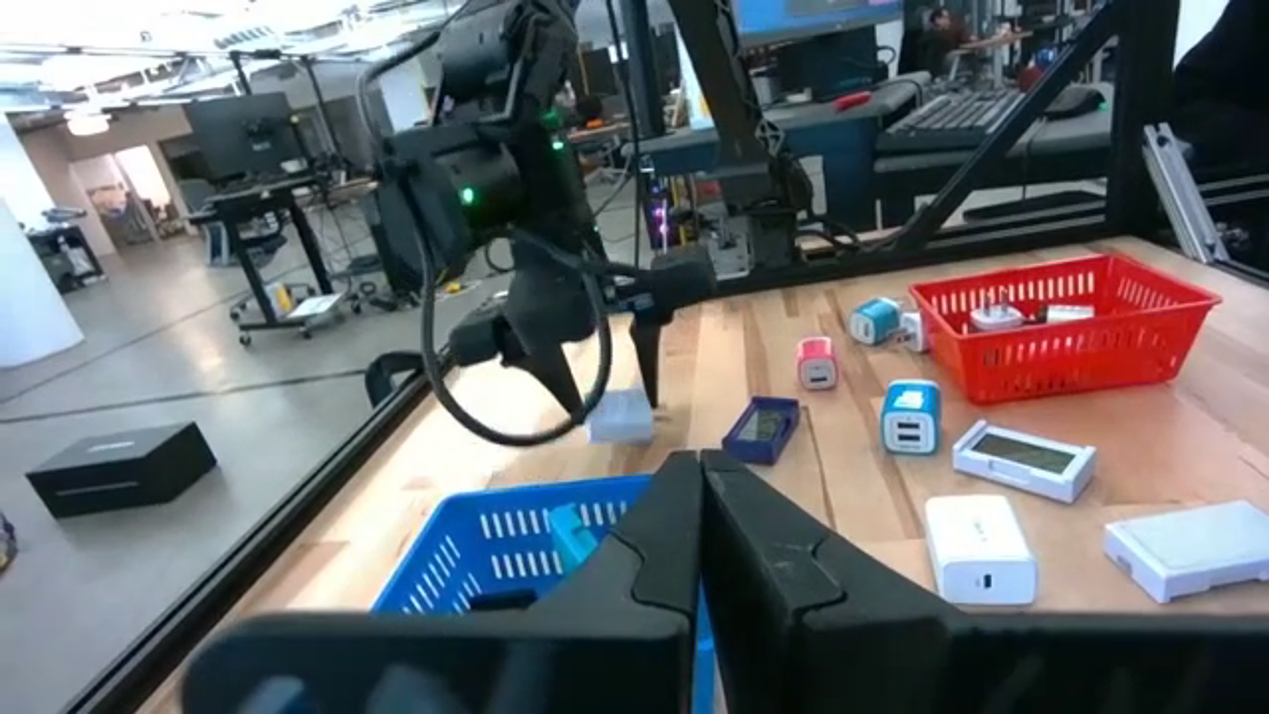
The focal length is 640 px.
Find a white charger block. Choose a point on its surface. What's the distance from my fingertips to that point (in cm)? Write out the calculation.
Where the fingertips would meet: at (700, 475), depth ≈ 11.0 cm
White charger block: at (619, 425), depth ≈ 47.2 cm
Forward = object depth − fingertip depth = 47.2 − 11.0 = 36.2 cm
Right of the fingertips ≈ -2.5 cm
Down from the fingertips ≈ 2.7 cm
Straight-line distance = √(forward² + right² + down²) = √(36.2² + (-2.5)² + 2.7²) = 36.4 cm
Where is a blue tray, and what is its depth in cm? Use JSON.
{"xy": [482, 552], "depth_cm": 34.4}
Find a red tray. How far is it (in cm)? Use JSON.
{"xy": [1121, 348], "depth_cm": 39.8}
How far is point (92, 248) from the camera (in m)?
4.461
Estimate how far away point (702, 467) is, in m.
0.097
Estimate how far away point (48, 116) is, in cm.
421.6
